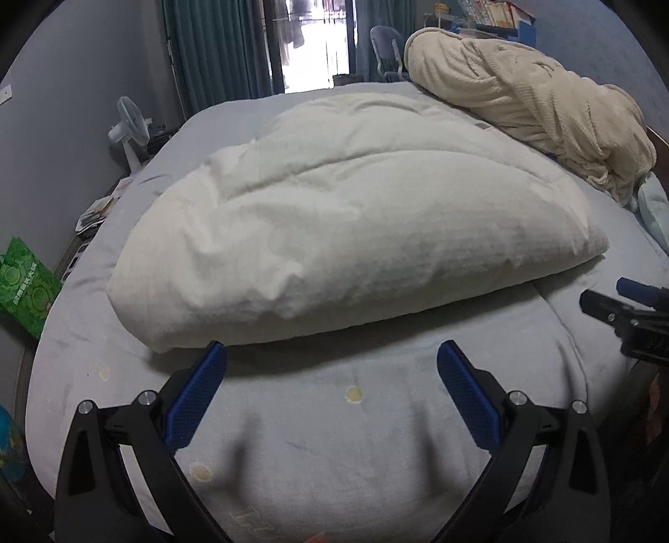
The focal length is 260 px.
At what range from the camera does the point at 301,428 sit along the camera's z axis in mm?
141

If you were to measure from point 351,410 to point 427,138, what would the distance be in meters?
0.22

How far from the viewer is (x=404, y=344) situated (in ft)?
0.57

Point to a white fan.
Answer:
[132, 125]

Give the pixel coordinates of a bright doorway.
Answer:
[317,38]

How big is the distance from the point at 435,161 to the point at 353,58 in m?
2.62

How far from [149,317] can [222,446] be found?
98 mm

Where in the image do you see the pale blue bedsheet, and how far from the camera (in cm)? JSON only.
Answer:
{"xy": [334, 438], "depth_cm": 13.6}

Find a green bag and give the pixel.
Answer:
(24, 284)

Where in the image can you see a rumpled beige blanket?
[535,104]

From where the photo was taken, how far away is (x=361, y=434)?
0.14 metres

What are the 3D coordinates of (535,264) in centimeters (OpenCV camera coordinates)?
(17.0, -0.7, 16.6)

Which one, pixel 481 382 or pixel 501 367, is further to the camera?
pixel 501 367

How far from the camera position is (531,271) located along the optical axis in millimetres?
169

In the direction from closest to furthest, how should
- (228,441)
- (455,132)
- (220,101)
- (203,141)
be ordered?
(228,441) → (455,132) → (203,141) → (220,101)

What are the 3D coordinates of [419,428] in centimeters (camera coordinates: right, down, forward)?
(5.5, 9.8, 13.5)

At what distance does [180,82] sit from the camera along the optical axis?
1.49 m

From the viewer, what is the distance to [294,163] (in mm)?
188

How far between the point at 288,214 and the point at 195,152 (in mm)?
509

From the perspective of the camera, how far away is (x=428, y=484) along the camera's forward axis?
0.355 ft

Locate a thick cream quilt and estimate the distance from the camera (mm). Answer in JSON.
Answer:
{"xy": [334, 234], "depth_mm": 141}

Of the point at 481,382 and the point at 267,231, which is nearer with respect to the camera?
the point at 481,382

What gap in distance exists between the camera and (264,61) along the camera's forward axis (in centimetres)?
162.9
